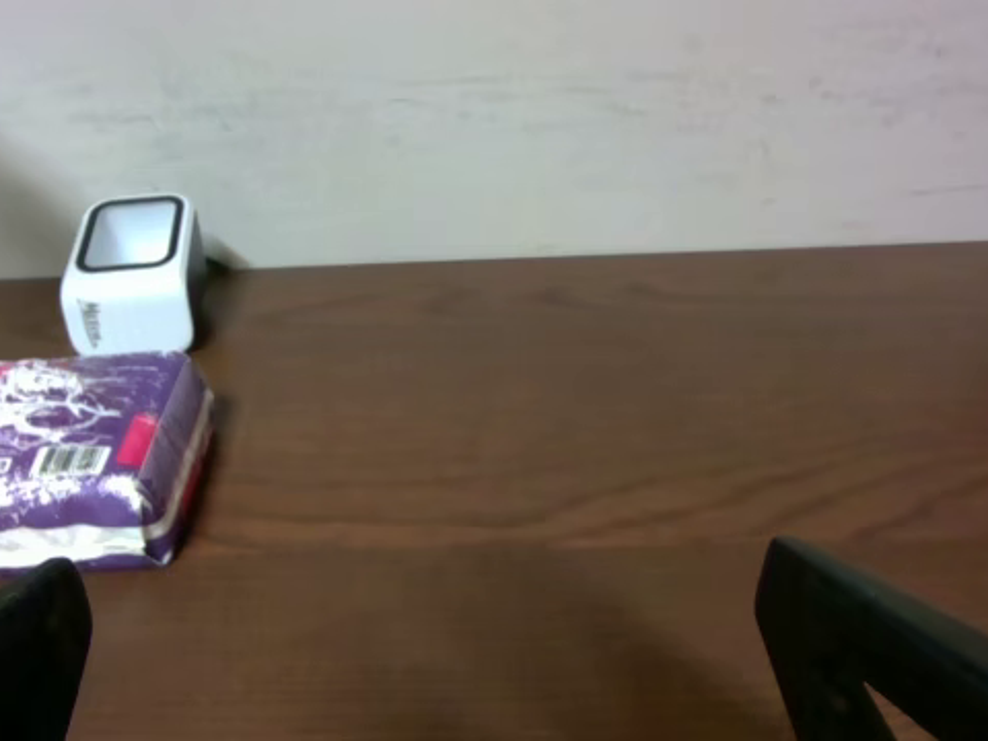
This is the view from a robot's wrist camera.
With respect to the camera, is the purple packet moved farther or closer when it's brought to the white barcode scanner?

farther

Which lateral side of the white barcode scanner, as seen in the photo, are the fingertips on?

right

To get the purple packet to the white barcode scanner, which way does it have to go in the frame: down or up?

up

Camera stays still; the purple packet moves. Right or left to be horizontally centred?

right

